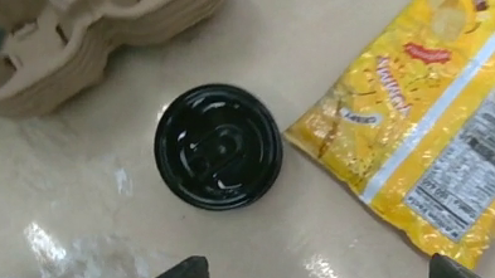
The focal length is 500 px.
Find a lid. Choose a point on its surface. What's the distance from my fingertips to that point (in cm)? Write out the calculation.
Where the fingertips would meet: at (316, 266), depth ≈ 14.9 cm
Lid: at (217, 139), depth ≈ 36.4 cm
Ahead = object depth - fingertip depth = 36.4 - 14.9 = 21.5 cm
Right of the fingertips ≈ -7.5 cm
Down from the fingertips ≈ -6.7 cm
Straight-line distance = sqrt(ahead^2 + right^2 + down^2) = sqrt(21.5^2 + (-7.5)^2 + (-6.7)^2) = 23.7 cm
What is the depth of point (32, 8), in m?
0.38
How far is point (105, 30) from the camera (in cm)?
35.4
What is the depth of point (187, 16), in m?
0.36
